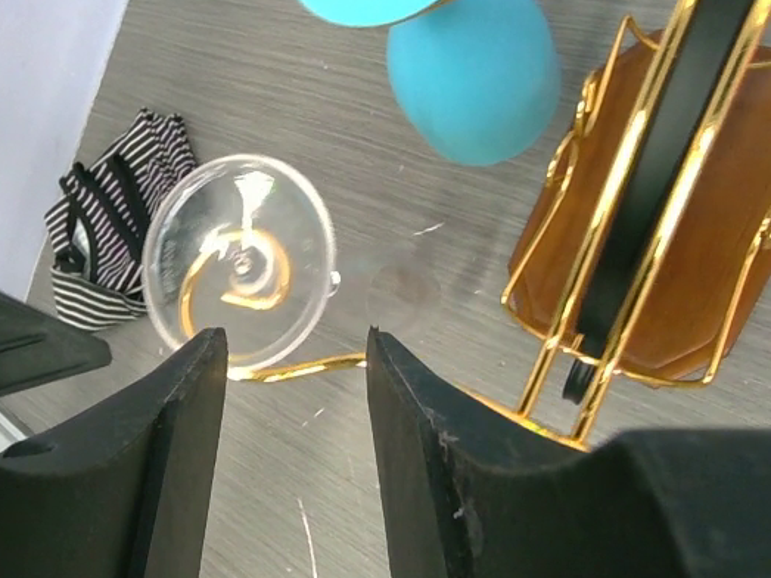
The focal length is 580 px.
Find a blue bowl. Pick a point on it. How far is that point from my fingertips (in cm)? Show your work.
Where the fingertips would meet: at (294, 340), depth ≈ 14.9 cm
Blue bowl: at (473, 65), depth ≈ 24.5 cm
Ahead = object depth - fingertip depth = 24.5 - 14.9 = 9.6 cm
Right of the fingertips ≈ 7.5 cm
Down from the fingertips ≈ -10.5 cm
Total distance = sqrt(ahead^2 + right^2 + down^2) = sqrt(9.6^2 + 7.5^2 + (-10.5)^2) = 16.1 cm
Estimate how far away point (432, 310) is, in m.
0.442
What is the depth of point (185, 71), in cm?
59.2
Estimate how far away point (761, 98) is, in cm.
34.1
